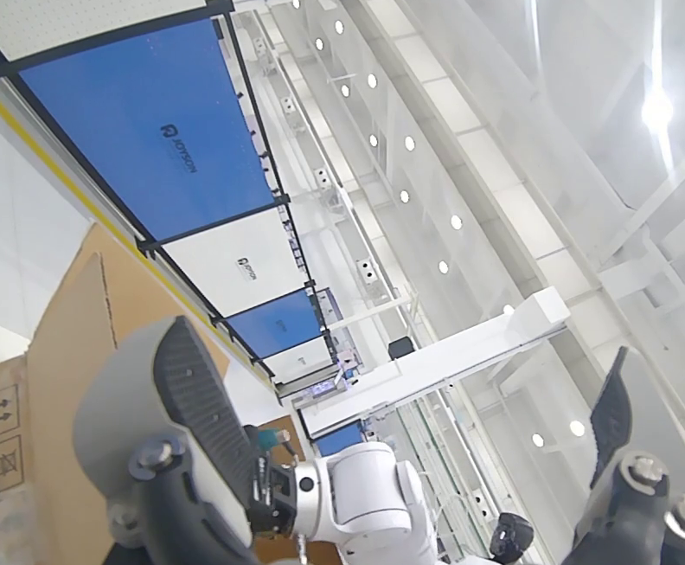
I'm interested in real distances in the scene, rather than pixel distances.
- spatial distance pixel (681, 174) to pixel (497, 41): 3.3 meters
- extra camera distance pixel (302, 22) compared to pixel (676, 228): 5.4 meters
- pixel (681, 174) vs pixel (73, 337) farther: pixel (681, 174)
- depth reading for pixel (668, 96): 4.1 meters
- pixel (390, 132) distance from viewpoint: 8.8 meters
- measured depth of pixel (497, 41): 6.0 meters
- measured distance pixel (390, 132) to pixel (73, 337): 9.2 meters
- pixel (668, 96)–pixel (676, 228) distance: 1.5 meters
